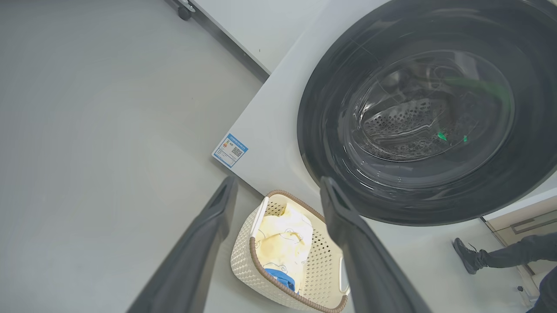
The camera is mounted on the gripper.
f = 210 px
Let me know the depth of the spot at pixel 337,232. The spot at pixel 337,232 sits about 8.3 cm away.
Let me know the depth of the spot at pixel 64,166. The spot at pixel 64,166 sits about 42.9 cm away.
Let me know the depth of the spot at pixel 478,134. The spot at pixel 478,134 sits about 40.3 cm away.
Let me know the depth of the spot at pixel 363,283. The spot at pixel 363,283 sits about 6.2 cm away.
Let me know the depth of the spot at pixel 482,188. The spot at pixel 482,188 sits about 42.4 cm away.
